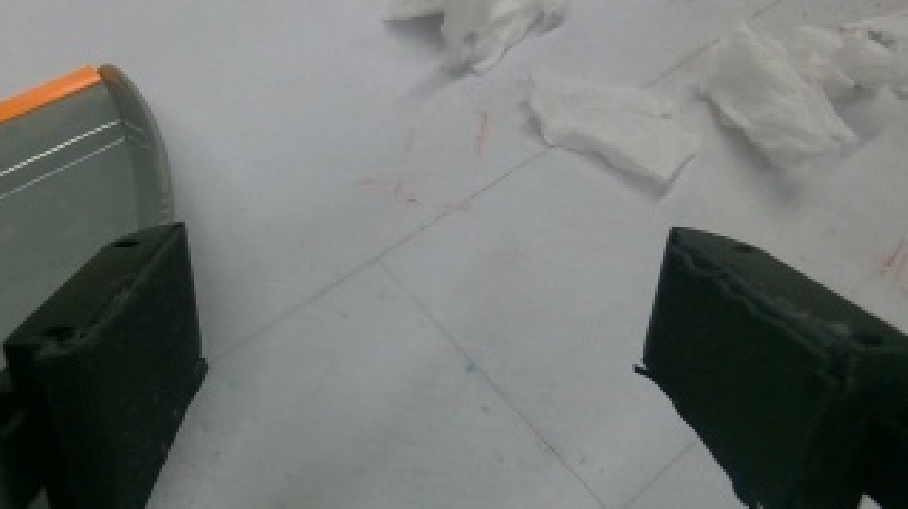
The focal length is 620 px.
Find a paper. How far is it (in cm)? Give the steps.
Position in the image: (607, 120)
Edge pixels: (533, 93), (693, 154)
Size in pixels = √((693 - 533)² + (154 - 93)²) = 171 px
Physical size ≈ 5.5 cm
Distance from the camera = focal length · physical size / size in pixels = 620 · 5.5 / 171 = 19.9 cm
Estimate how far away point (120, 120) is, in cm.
19.9
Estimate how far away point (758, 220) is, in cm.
18.6
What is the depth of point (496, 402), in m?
0.159
